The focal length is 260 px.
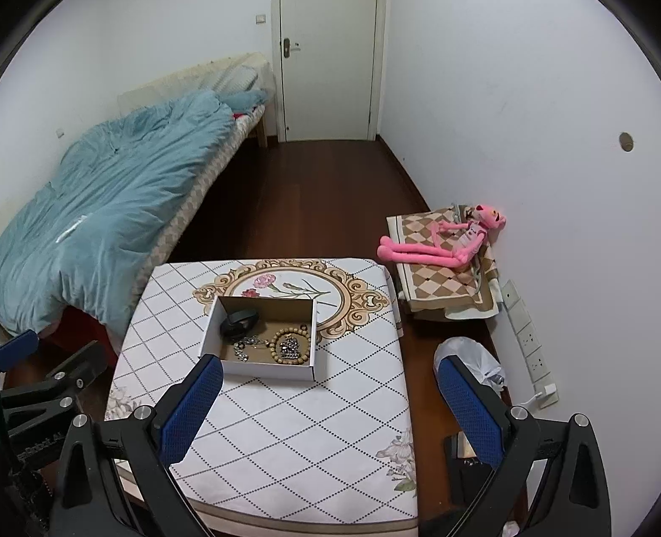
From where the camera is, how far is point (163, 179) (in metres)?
0.657

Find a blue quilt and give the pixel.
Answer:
(100, 198)

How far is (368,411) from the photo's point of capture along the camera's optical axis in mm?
359

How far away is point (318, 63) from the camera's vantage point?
1701 mm

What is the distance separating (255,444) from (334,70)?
2449 mm

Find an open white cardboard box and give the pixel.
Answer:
[264, 369]

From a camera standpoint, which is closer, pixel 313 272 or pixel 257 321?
pixel 257 321

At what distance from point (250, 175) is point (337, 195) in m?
0.707

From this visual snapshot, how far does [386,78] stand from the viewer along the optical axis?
1.755 metres

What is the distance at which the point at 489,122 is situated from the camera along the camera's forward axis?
71.8cm

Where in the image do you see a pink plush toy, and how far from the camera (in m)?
[445,245], 0.945 m

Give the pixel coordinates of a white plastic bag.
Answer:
[470,362]

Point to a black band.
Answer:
(238, 322)

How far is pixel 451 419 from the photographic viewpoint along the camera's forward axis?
0.695 meters

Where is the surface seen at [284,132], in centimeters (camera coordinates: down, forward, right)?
(-129.0, 219.6, -43.3)

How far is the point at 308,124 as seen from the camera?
2.153 meters

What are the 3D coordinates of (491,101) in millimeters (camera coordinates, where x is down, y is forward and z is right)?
(-625, 668, 584)

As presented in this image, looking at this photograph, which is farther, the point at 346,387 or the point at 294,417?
the point at 346,387

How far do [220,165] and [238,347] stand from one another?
939 millimetres

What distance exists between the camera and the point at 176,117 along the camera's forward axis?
1289 millimetres

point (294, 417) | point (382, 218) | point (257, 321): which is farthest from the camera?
point (382, 218)

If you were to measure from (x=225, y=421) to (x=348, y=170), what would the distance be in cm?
180.9

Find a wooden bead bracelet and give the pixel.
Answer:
(290, 346)
